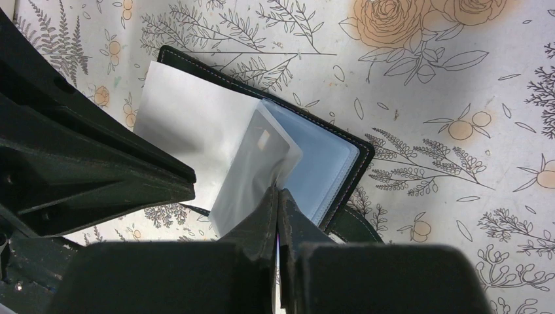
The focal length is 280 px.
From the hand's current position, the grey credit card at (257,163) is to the left.
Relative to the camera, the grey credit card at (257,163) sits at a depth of 6 in.
